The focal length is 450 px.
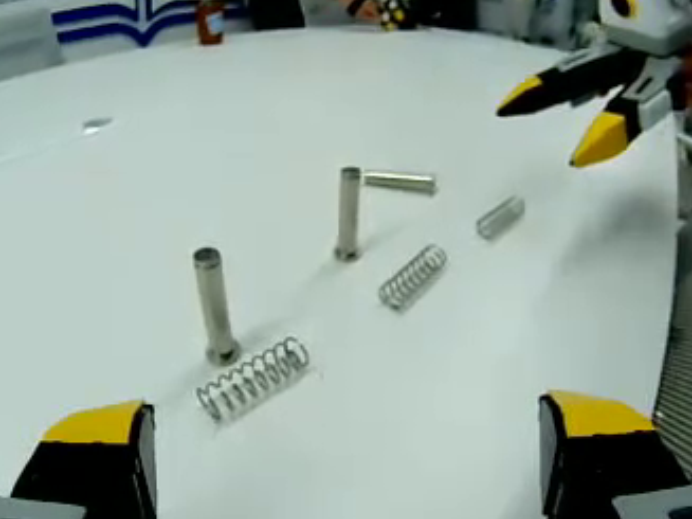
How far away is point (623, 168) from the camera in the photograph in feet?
1.460

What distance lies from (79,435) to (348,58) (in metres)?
0.902

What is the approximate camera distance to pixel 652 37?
246 mm

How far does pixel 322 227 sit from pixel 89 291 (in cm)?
16.0

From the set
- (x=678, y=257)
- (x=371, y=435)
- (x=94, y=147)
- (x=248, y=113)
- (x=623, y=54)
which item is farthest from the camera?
(x=248, y=113)

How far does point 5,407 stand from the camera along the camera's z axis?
159 mm

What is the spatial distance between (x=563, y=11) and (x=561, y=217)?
9.734 feet

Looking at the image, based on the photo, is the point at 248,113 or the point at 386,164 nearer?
the point at 386,164

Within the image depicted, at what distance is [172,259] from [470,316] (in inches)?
7.17

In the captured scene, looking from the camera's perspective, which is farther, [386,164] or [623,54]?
[386,164]

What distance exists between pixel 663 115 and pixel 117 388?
366mm

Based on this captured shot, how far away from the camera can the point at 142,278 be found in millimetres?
249

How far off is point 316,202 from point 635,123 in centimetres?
24.0

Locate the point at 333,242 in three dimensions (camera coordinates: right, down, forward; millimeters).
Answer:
(-8, -11, 294)

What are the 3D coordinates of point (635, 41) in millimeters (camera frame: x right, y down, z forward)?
(232, -162, 269)

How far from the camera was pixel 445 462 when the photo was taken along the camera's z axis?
167 millimetres

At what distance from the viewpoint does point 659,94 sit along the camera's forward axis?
0.237 metres

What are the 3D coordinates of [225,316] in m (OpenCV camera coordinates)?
(-0.052, 0.026, 0.191)

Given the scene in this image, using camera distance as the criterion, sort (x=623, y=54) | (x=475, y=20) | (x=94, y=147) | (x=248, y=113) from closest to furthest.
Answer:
(x=623, y=54) → (x=94, y=147) → (x=248, y=113) → (x=475, y=20)

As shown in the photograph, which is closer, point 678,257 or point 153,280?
point 153,280

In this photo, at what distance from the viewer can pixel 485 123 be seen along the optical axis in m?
0.531

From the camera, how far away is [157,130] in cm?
45.6

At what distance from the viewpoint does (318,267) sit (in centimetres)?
27.2
